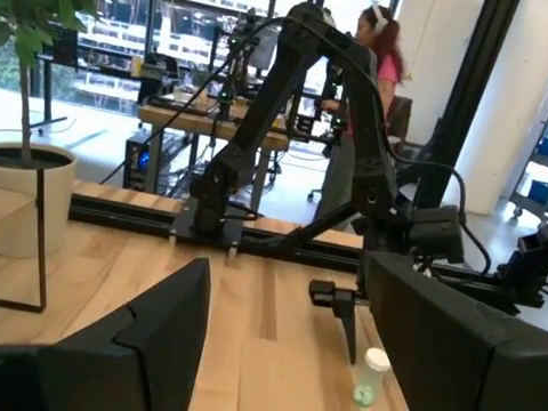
[INFO] the surface at (384, 367) range from camera: 38.2cm
[INFO] the surface at (468, 79) camera depth: 59.7cm
[INFO] depth at the surface at (53, 304): 43.6cm
[INFO] more distant of the surface at (153, 103) / the surface at (136, 163): the surface at (136, 163)
[INFO] the surface at (293, 258) depth (from camera): 68.1cm
[INFO] depth to the surface at (274, 179): 366.5cm
[INFO] the surface at (274, 179) to the surface at (53, 304) dist: 326.2cm
